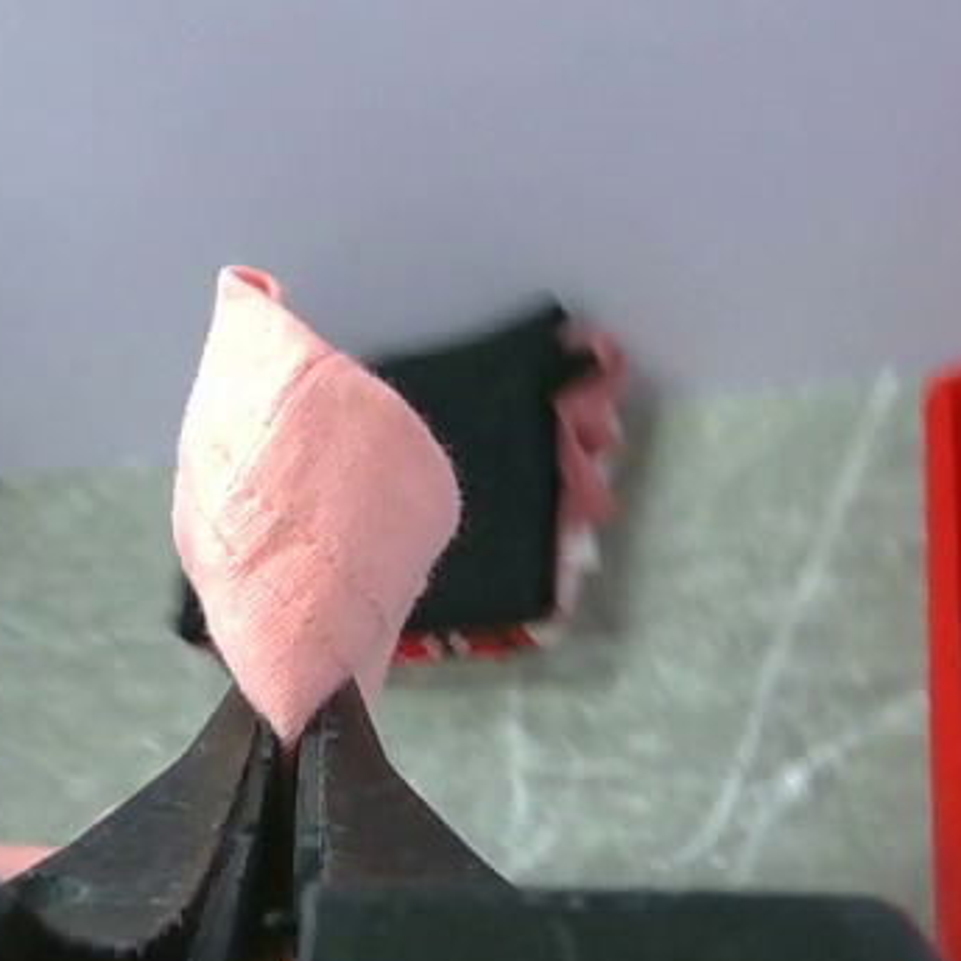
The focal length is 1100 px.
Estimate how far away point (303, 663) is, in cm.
12.5
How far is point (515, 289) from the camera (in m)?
0.696
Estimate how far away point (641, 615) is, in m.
0.635
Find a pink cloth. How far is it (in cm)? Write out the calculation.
Pixel: (311, 487)
Opposite edges: (259, 715), (348, 359)
Size in the image = sqrt((348 - 259)**2 + (715 - 359)**2) = 367 px
Real size ~ 4.1 cm
Depth = focal length * real size / size in the image = 1100 * 4.1 / 367 = 12.3 cm
